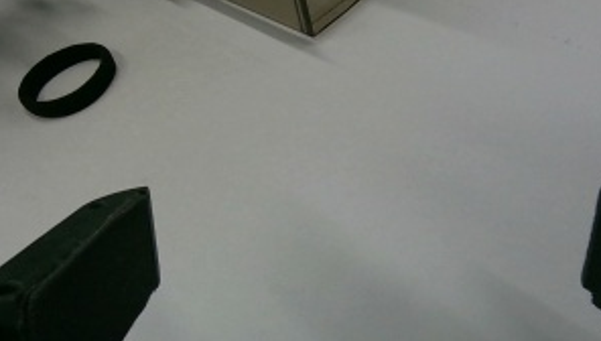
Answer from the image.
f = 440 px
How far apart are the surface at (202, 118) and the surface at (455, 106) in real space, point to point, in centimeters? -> 10.4 cm
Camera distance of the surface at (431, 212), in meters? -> 0.139 m
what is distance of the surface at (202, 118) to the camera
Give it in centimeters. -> 19.1 cm
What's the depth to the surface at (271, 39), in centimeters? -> 21.6 cm
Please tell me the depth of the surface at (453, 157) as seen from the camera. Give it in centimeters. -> 15.1 cm
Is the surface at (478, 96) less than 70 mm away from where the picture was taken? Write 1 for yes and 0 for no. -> 0
